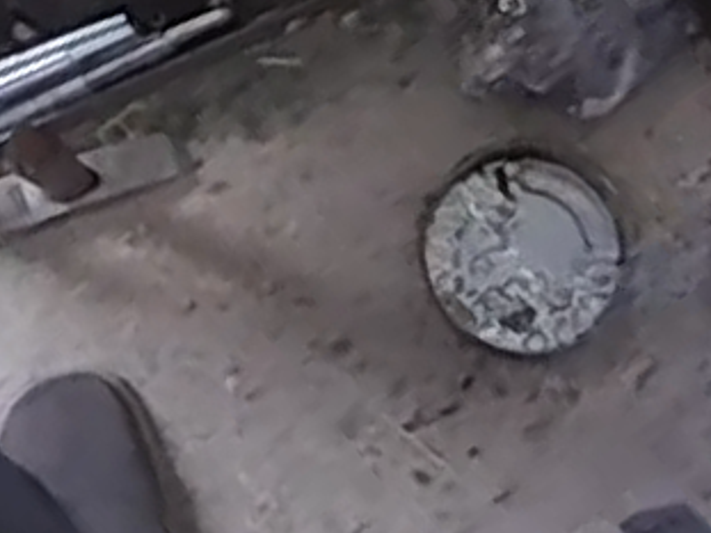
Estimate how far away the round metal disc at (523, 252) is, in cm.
92.5
